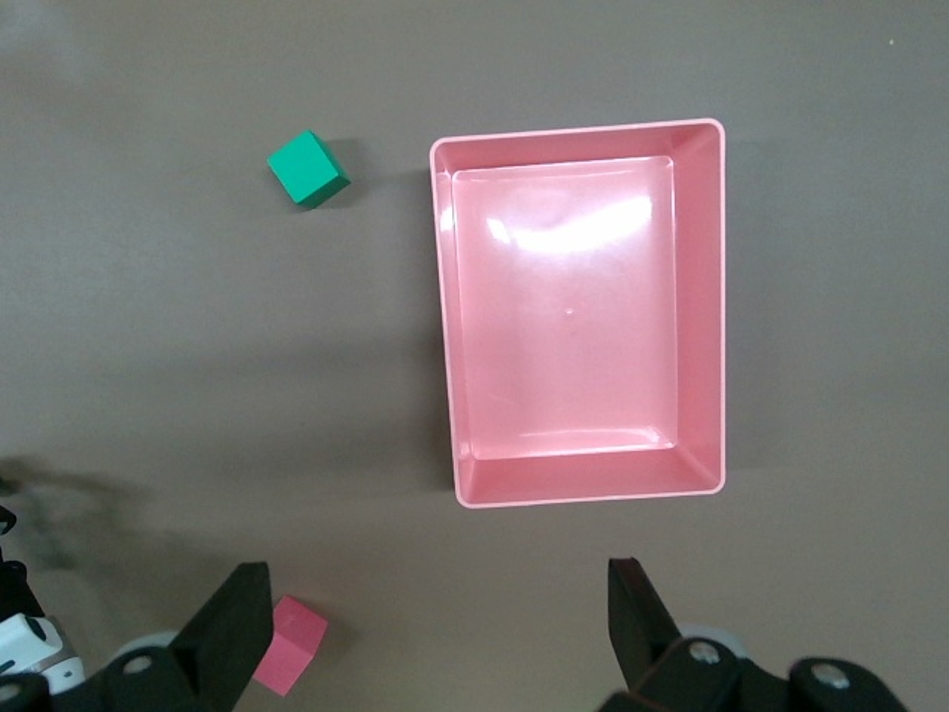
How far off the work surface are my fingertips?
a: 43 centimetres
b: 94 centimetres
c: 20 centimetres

a: 43 centimetres

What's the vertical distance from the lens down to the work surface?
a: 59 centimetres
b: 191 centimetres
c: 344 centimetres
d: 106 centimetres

a: 59 centimetres

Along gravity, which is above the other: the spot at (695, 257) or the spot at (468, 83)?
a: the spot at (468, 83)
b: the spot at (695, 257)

b: the spot at (695, 257)

